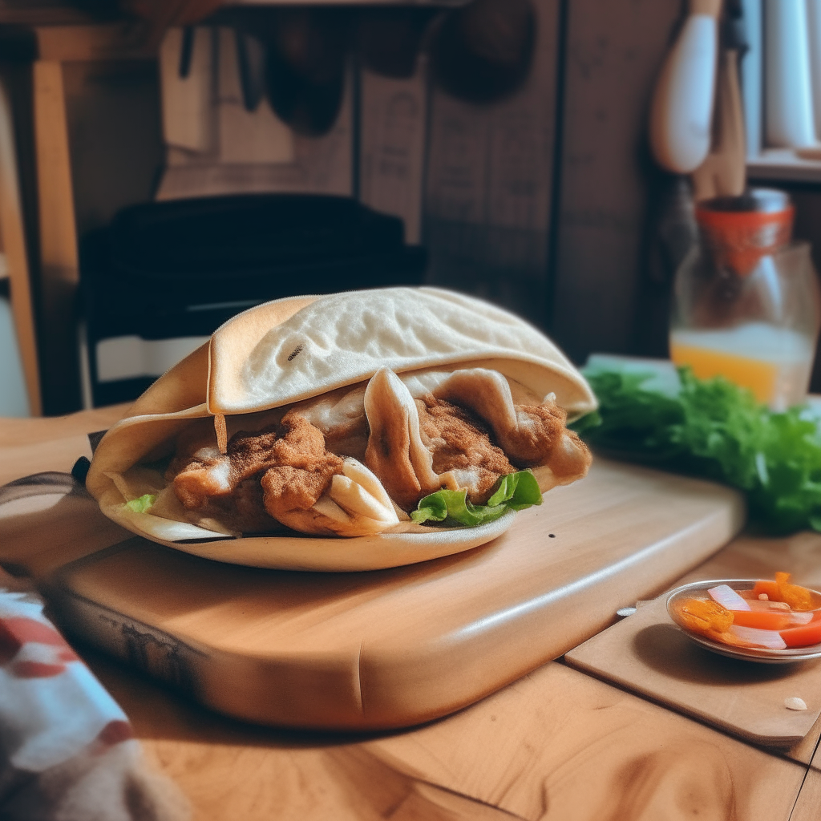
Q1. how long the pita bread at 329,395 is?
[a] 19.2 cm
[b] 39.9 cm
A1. a

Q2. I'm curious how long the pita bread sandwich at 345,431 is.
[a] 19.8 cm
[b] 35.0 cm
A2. a

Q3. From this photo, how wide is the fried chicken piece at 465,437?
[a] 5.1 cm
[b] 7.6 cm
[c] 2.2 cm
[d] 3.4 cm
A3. a

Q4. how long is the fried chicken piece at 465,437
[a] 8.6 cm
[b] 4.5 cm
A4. a

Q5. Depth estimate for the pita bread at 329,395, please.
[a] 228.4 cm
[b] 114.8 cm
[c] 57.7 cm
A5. c

